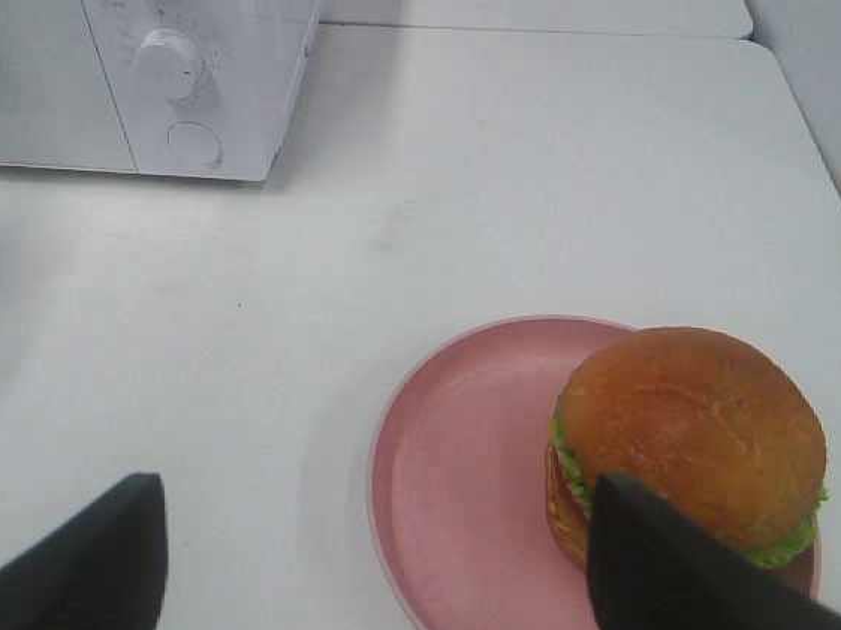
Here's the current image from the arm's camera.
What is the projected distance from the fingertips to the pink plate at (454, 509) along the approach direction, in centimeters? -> Roughly 21.1 cm.
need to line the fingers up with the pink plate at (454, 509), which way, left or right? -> Right.
